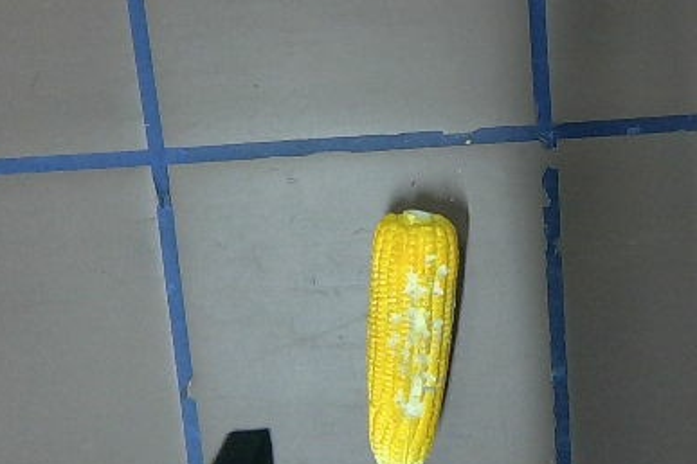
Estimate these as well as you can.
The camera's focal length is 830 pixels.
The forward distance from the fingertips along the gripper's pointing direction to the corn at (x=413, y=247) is 32 cm.
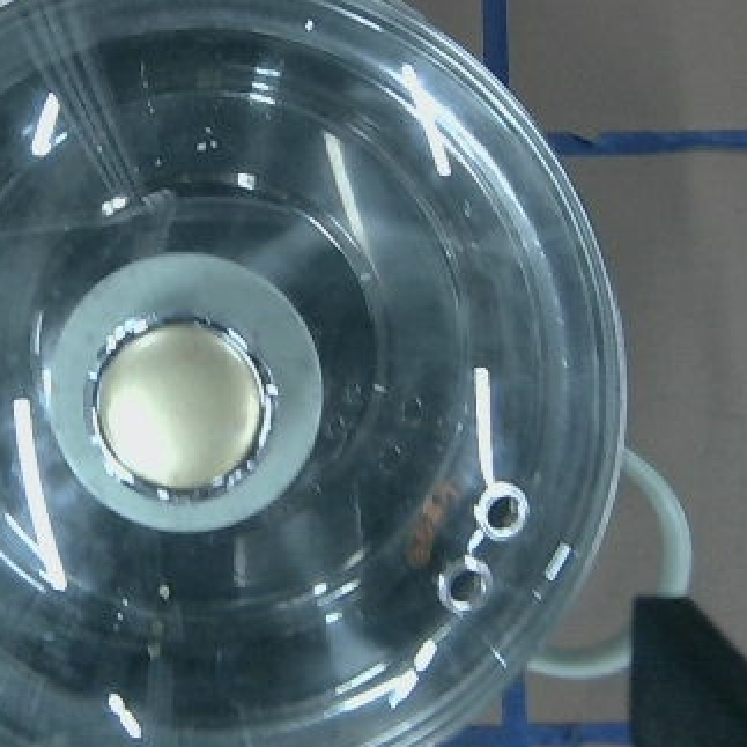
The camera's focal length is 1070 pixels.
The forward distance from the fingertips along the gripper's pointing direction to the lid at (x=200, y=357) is 9 cm.
